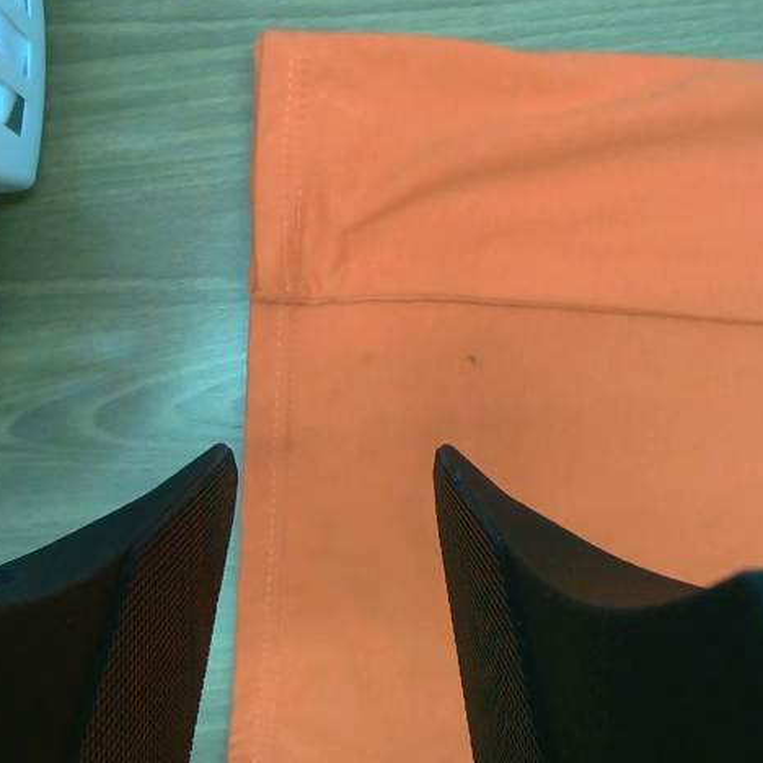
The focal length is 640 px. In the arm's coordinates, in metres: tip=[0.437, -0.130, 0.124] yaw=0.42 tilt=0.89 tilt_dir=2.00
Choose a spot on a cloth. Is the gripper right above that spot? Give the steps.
Cloth: at (584, 269)
Spot straight below the gripper: (344, 431)
Error right in the picture ~ 0.094 m
Error up in the picture ~ 0.063 m
Picture right, in the arm's axes = (cos(yaw), sin(yaw)) = (cos(0.42), sin(0.42)) = (0.913, 0.408)
Picture up, in the arm's axes = (-sin(yaw), cos(yaw)) = (-0.408, 0.913)
Move = error right * picture right + error up * picture up = 0.094 * (0.913, 0.408) + 0.063 * (-0.408, 0.913) = (0.060, 0.096) m
Goal = tip + move = (0.437, -0.130) + (0.060, 0.096) = (0.497, -0.034) m
Length of the move = sqrt(0.060**2 + 0.096**2) = 0.113 m
Lined up (within 0.02 m)? 0.113 >= 0.02, so no
